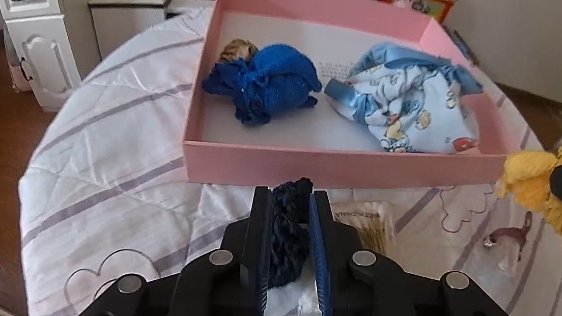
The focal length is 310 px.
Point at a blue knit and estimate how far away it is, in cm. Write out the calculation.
Position in the image: (271, 85)
Edges: (252, 57), (272, 116)
Apparent size = sqrt((272 - 252)^2 + (116 - 57)^2) = 62 px
Physical size ≈ 5.3 cm
Distance = focal length * physical size / apparent size = 310 * 5.3 / 62 = 26.5 cm
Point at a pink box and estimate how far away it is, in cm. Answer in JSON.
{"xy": [285, 160], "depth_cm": 20.0}
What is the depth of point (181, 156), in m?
0.225
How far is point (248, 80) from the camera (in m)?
0.239
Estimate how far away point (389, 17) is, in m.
0.398
